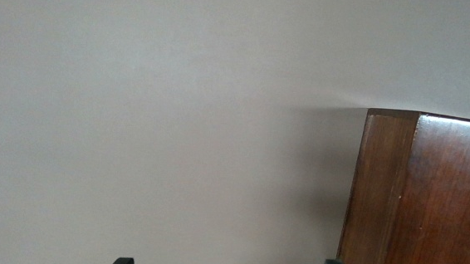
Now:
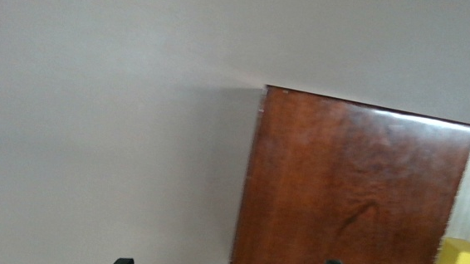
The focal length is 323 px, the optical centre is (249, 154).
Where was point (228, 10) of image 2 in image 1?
[337, 34]
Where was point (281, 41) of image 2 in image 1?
[386, 61]
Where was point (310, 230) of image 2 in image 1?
[456, 244]
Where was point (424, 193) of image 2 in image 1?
out of view
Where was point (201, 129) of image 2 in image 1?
[308, 146]
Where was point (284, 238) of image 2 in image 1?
[431, 252]
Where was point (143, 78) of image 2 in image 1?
[253, 100]
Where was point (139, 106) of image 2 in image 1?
[250, 126]
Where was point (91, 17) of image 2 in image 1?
[206, 44]
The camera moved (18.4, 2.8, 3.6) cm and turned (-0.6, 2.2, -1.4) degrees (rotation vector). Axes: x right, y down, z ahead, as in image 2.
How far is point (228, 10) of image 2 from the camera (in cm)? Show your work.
In image 1: (337, 34)
Lens distortion: small
With the camera's turn undone = (337, 34) rotated by (0.6, -2.2, 1.4) degrees = (327, 33)
Disparity in x = 327 - 228 = 99 px
Pixels from centre = 327 - 249 = 78 px
Depth = (focal length × move right - pixels from centre × move ahead) / disparity = (323 × 18.4 - 78 × 3.6) / 99 = (5943.2 - 280.8) / 99 = 5662.4 / 99 = 57.2 cm
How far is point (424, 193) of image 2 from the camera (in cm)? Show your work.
In image 1: out of view, so can't triangulate
Estimated depth ≈ 39.5 cm
